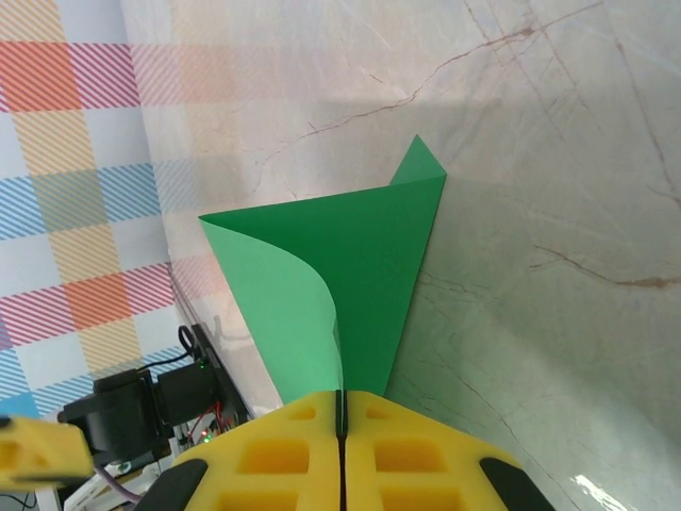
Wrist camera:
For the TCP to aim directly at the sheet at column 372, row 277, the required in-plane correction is 0.9 centimetres right and 1.7 centimetres up.
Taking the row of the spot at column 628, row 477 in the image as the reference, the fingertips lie above it.
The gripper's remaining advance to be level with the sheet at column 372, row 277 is 3.2 centimetres.
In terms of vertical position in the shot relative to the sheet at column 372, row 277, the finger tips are further down.
